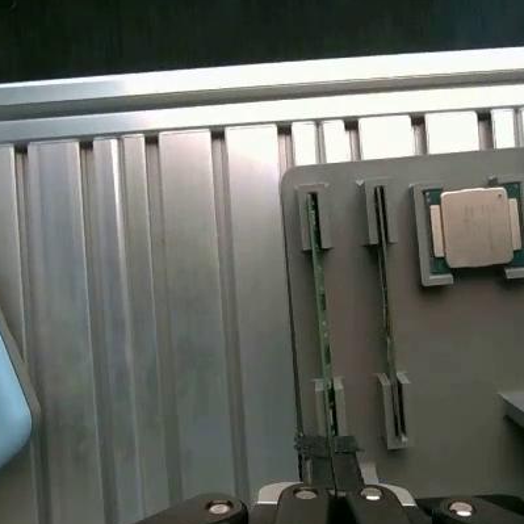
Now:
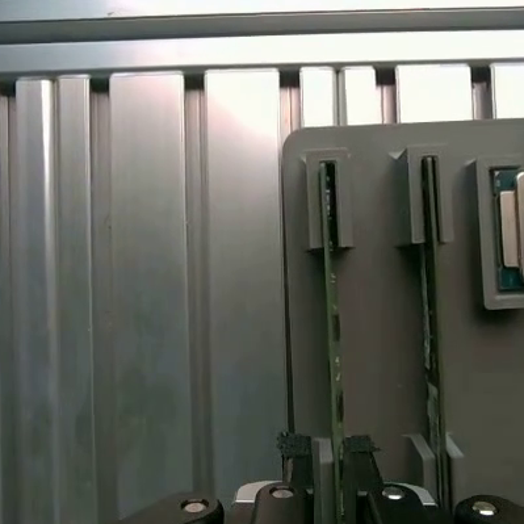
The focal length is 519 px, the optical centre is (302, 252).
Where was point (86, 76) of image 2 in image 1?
[141, 135]
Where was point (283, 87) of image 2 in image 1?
[280, 135]
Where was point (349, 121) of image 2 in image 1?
[327, 158]
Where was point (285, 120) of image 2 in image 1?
[283, 158]
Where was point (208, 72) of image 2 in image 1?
[227, 129]
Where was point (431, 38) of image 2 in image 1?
[382, 98]
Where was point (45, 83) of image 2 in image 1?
[113, 141]
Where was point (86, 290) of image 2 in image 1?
[149, 285]
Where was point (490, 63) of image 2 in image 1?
[424, 114]
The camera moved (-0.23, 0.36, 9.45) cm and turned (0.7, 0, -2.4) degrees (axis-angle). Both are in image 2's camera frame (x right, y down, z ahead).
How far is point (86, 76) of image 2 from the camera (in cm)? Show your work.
Same point in image 1: (141, 135)
Lens distortion: small
With the camera's turn undone = (141, 135) rotated by (-0.7, 0, 2.4) degrees = (146, 135)
Shift in x = 146 - 86 = 60 px
Pixels from centre = 146 - 302 = -156 px
Depth = (focal length * move right - pixels from centre * move ahead) / shift = (519 * (-0.23) - (-156) * 9.45) / 60 = (-119.37 - (-1474.2)) / 60 = 1354.83 / 60 = 22.6 cm
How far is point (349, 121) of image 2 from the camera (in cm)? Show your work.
Same point in image 1: (327, 158)
Lens distortion: small
With the camera's turn undone = (327, 158) rotated by (-0.7, 0, 2.4) degrees = (331, 166)
Shift in y = 166 - 121 = 45 px
Pixels from centre = 166 - 252 = -86 px
Depth = (focal length * move down - pixels from centre * move ahead) / shift = (519 * 0.36 - (-86) * 9.45) / 45 = (186.84 - (-812.7)) / 45 = 999.54 / 45 = 22.2 cm
